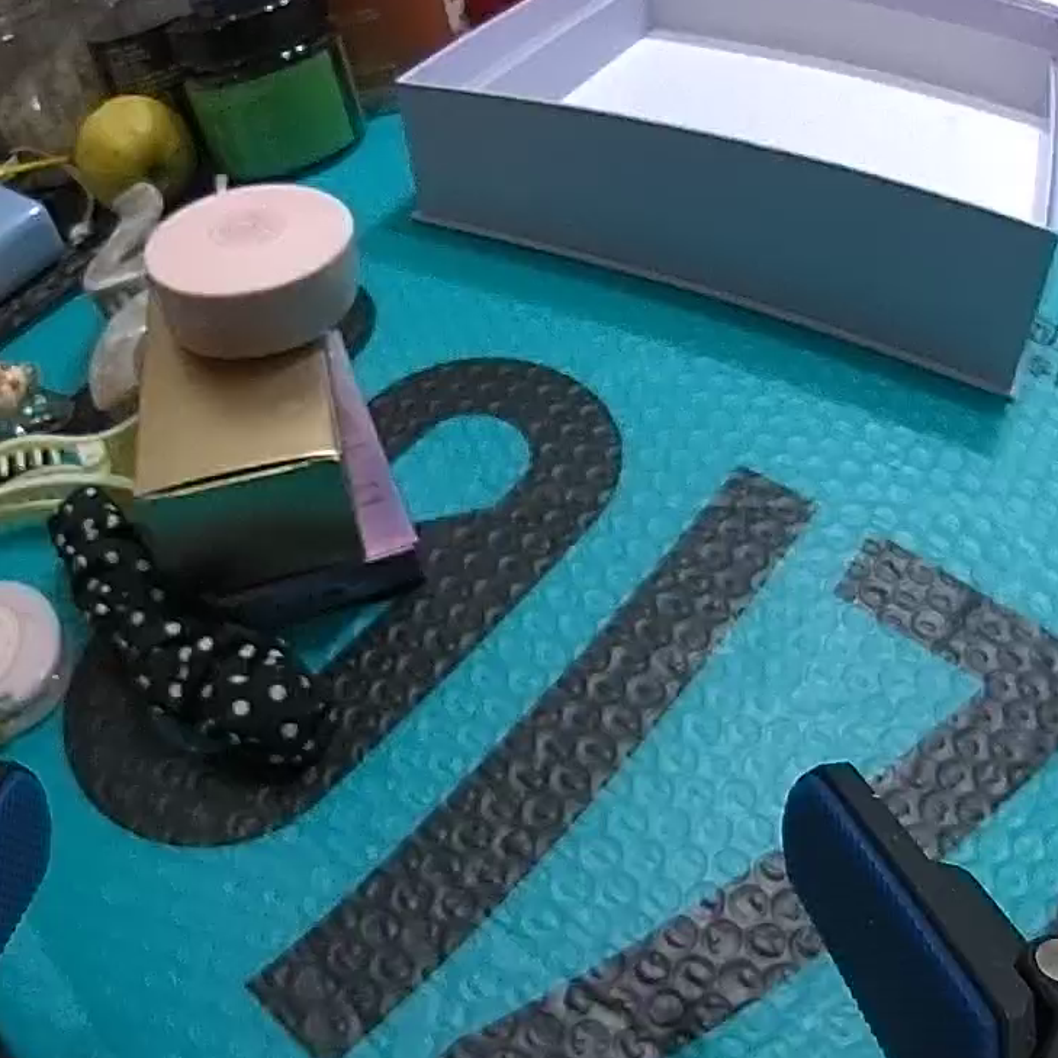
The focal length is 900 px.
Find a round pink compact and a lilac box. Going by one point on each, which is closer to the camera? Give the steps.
Round pink compact: pixel (254, 269), depth ≈ 18.8 cm
Lilac box: pixel (801, 105), depth ≈ 34.4 cm
Compare the depths: 18.8 < 34.4
Closer: round pink compact
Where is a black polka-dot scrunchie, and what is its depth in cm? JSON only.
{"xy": [237, 688], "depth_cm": 18.3}
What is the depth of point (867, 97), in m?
0.344
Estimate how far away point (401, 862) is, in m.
0.171
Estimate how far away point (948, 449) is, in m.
0.214
